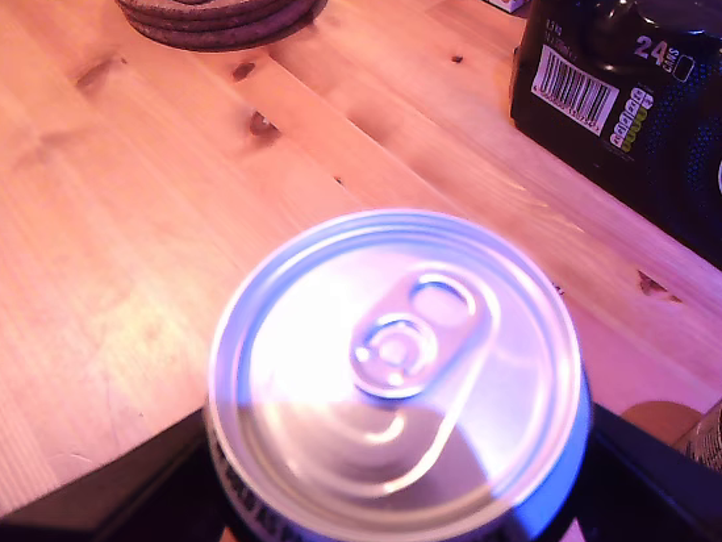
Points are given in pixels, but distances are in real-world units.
1. how far apart pixel (367, 141) and pixel (610, 184)
18 centimeters
2. Which sits further from the lens, pixel (693, 140) or pixel (367, 141)?
pixel (367, 141)
3. Which is closer to where the photo was taken from, pixel (521, 16) or pixel (610, 184)?
pixel (610, 184)
4. Is pixel (631, 153) or pixel (425, 370) the nearer one?
pixel (425, 370)
5. depth of pixel (284, 353)
9 centimeters
6. Give me the direct distance from pixel (521, 16) to pixel (631, 153).
23 centimeters
7. Pixel (284, 353) from pixel (425, 370), distance?
2 centimeters
